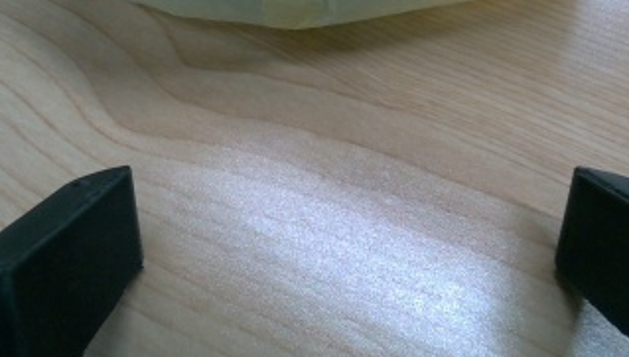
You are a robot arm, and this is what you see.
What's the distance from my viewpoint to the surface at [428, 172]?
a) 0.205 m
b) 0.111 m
b) 0.111 m
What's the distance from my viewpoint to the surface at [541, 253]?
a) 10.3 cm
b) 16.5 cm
a) 10.3 cm
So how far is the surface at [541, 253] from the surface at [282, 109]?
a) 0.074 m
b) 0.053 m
a) 0.074 m
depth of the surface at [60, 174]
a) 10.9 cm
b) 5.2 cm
a) 10.9 cm
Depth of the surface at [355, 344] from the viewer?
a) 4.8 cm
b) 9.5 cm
b) 9.5 cm
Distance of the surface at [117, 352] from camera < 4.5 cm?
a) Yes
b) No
b) No
